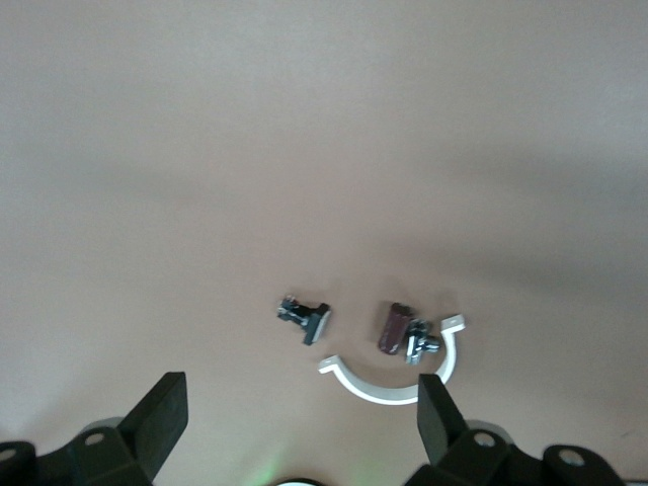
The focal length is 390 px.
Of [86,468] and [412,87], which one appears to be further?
[412,87]

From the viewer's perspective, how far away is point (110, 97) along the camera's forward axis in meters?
0.469

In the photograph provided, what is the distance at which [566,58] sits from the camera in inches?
14.69

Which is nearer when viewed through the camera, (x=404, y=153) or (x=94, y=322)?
(x=404, y=153)

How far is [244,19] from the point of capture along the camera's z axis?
41.3 centimetres

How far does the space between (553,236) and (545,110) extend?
0.135 m

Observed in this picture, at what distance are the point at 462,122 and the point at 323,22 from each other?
0.578 feet

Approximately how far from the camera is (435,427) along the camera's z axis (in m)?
0.125

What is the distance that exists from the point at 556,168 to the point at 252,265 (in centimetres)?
36.9

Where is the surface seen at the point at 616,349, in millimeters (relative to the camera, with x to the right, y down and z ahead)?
(344, 122, 463)

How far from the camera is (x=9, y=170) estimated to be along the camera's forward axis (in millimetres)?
531

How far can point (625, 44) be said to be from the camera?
36.2 cm

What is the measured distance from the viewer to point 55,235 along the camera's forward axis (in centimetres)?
55.5

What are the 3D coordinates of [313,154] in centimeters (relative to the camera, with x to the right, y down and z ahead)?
(-1.6, -10.6, 45.0)

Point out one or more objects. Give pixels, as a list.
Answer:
- white C-shaped ring (390, 390)

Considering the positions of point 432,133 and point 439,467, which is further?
point 432,133

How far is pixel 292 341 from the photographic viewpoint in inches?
21.38

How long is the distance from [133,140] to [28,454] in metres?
0.453
